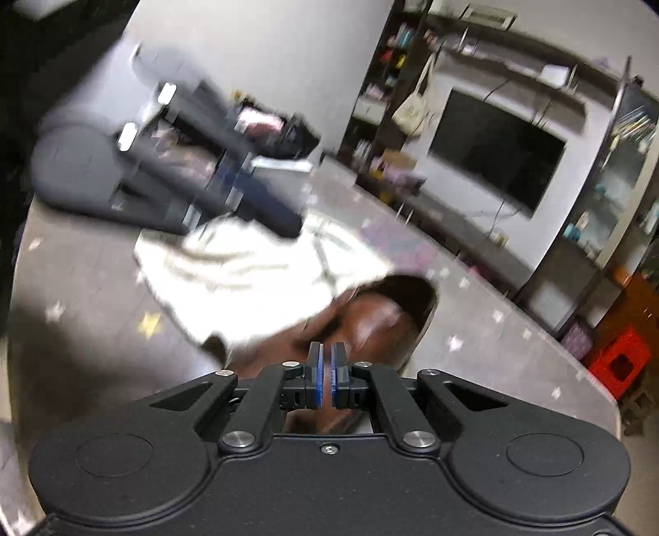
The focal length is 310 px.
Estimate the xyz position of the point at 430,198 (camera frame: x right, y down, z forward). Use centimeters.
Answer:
(84.5, -63.7, 244.5)

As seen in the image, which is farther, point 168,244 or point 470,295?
point 470,295

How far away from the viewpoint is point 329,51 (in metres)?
1.95

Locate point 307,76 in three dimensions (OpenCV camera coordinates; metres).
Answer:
(-0.180, -1.530, 2.021)

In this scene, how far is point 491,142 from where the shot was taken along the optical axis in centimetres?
197.5

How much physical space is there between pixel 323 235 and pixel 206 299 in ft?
0.83

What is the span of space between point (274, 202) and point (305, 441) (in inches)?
6.07

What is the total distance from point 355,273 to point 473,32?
98.30 inches

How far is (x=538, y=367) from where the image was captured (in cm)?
39.8

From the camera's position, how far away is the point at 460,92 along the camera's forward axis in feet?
6.66

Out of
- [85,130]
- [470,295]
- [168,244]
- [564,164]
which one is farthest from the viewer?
[564,164]

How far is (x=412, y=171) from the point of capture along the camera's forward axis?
8.427 ft

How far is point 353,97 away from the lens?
2386 mm

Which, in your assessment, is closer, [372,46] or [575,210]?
[575,210]

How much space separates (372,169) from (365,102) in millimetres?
639

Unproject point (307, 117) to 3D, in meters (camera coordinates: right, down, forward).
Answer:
(-0.184, -1.285, 2.292)

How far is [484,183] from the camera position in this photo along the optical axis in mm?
2118

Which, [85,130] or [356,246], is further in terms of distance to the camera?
[356,246]

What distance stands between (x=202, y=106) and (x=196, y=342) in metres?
0.20

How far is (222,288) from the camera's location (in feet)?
1.10

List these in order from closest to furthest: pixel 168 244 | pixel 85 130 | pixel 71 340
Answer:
pixel 85 130 → pixel 71 340 → pixel 168 244

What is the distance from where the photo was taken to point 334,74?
213.4 centimetres

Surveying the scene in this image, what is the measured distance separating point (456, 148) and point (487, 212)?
58.2 centimetres
